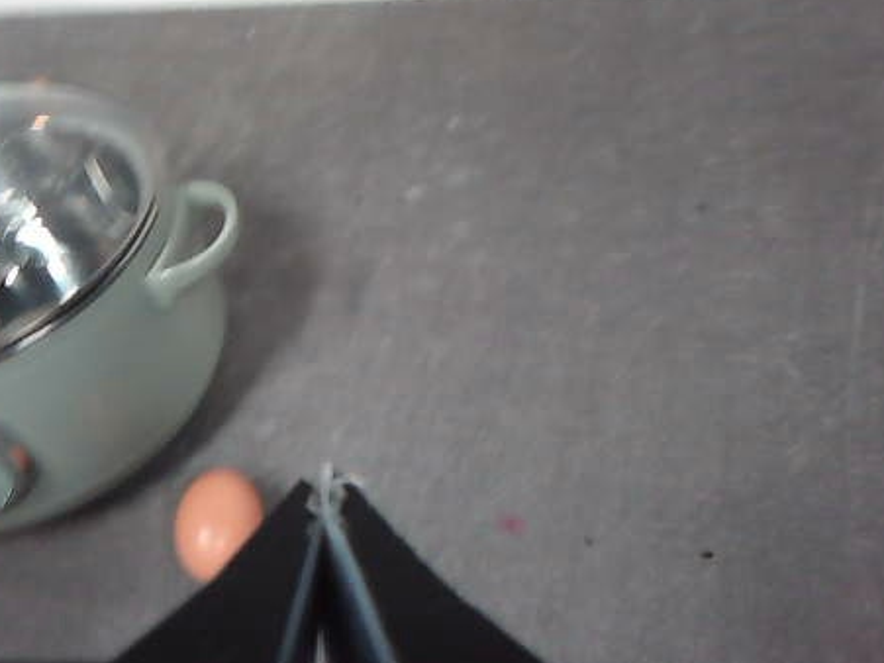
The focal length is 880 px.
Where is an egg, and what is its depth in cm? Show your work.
Pixel: (220, 516)
Opposite edges: (179, 559), (246, 479)
Size in pixels = √((246 - 179)² + (559 - 479)²) = 104 px
Real size ≈ 4.9 cm
Distance = focal length × real size / size in pixels = 880 × 4.9 / 104 = 41.5 cm
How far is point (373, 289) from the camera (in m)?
0.554
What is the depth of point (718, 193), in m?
0.558
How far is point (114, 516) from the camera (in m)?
0.474
